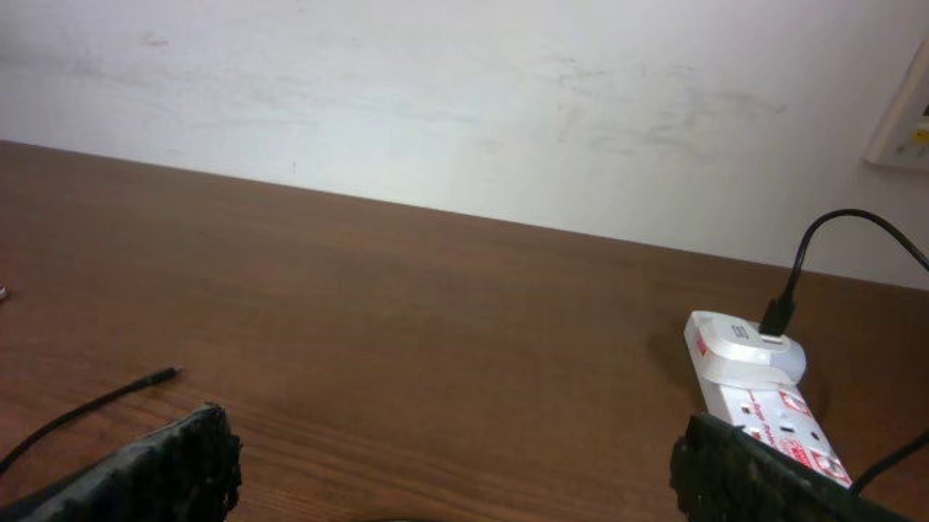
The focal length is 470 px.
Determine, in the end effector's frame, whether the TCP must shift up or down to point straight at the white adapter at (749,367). down
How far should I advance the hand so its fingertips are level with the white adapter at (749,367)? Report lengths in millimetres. 196 millimetres
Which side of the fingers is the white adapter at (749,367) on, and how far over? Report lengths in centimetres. 20.1 centimetres to the right
